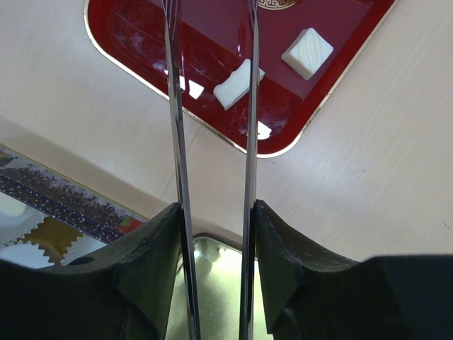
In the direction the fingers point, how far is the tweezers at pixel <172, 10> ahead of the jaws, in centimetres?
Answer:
13.2 centimetres
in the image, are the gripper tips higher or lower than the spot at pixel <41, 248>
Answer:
higher
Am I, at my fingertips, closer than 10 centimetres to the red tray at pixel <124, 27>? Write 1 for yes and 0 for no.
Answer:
0
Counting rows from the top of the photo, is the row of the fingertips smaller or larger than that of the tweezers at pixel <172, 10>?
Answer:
larger
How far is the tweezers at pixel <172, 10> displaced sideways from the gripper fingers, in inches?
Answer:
left: 1.3 inches
